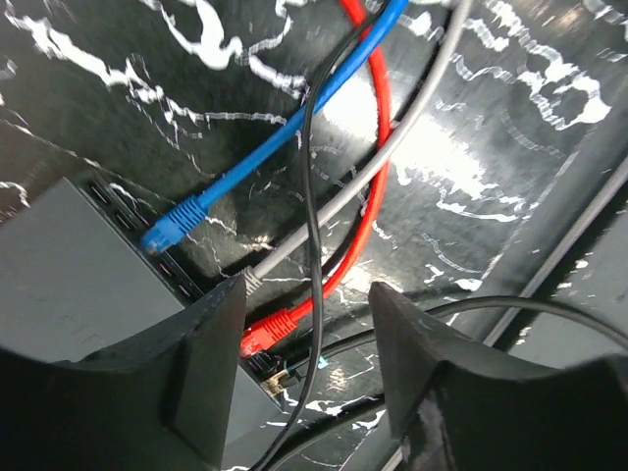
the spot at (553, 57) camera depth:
17.6 cm
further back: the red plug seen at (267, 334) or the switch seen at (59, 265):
The red plug
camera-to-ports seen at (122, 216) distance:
17.9 cm
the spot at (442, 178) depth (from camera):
19.3 cm
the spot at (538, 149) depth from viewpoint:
19.1 cm
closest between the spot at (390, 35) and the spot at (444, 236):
The spot at (390, 35)
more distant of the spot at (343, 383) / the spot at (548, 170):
The spot at (343, 383)
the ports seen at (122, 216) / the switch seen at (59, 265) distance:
3.5 cm
